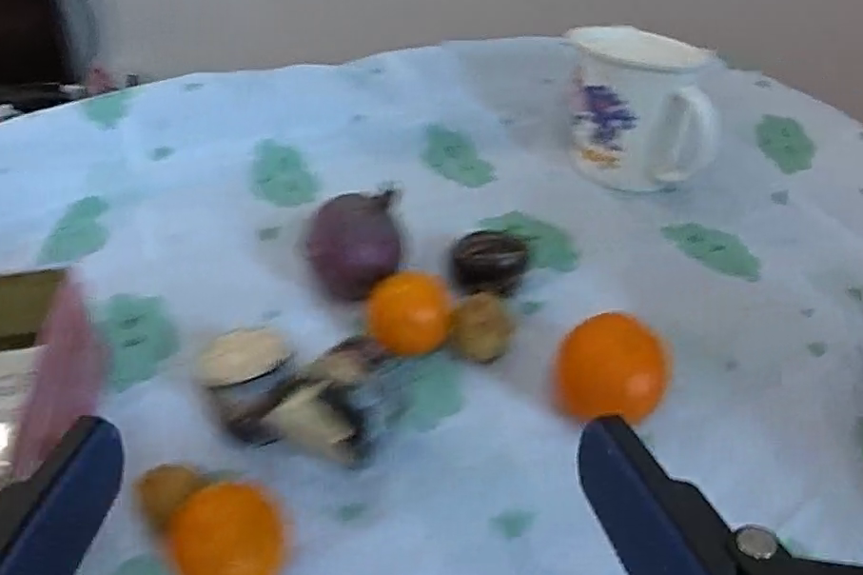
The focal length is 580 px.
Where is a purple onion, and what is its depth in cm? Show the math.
Location: (354, 242)
Edge pixels: (347, 194), (361, 301)
Apparent span = √((361 − 347)² + (301 − 194)²) = 108 px
Actual span ≈ 5.1 cm
Distance = focal length × actual span / apparent span = 580 × 5.1 / 108 = 27.4 cm
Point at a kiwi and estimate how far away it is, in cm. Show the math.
Location: (482, 327)
Edge pixels: (471, 360), (491, 294)
Apparent span = √((491 − 471)² + (360 − 294)²) = 69 px
Actual span ≈ 2.9 cm
Distance = focal length × actual span / apparent span = 580 × 2.9 / 69 = 24.4 cm
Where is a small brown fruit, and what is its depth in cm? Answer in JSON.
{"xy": [168, 489], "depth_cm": 17.3}
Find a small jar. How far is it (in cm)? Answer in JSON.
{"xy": [245, 366], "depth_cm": 20.0}
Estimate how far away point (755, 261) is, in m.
0.286
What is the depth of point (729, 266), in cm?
28.4
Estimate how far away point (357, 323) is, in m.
0.269
